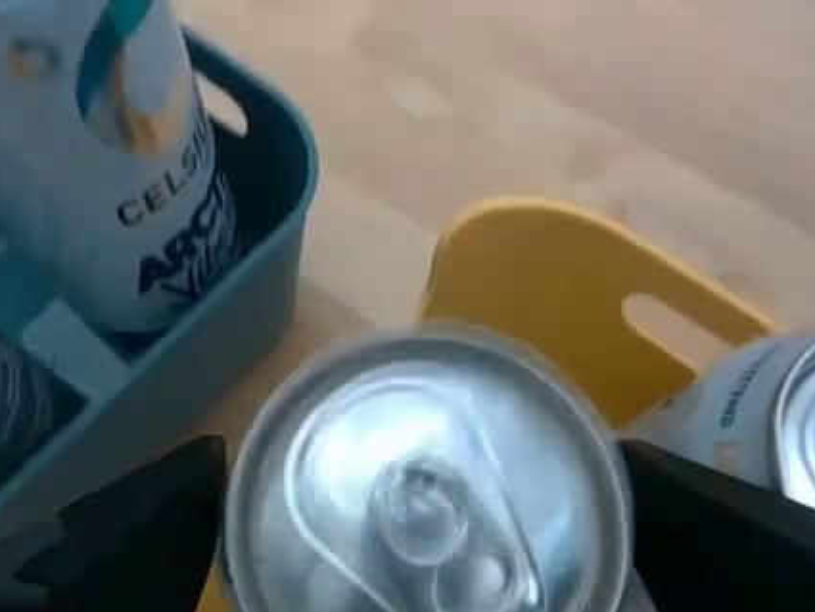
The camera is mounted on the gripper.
vertically in the picture, does the silver soda can seen at (39,93) go down or up to reach the blue bin seen at (150,390)?
Down
Would you say the claw sits to the right of the silver soda can seen at (39,93)? Write 1 for yes and 0 for no.
1
Relative to the blue bin seen at (150,390), is the gripper positioned on the left or the right in this image?
Right
to bring the silver soda can seen at (39,93) to the blue bin seen at (150,390), closer to camera or farther from camera?
Farther
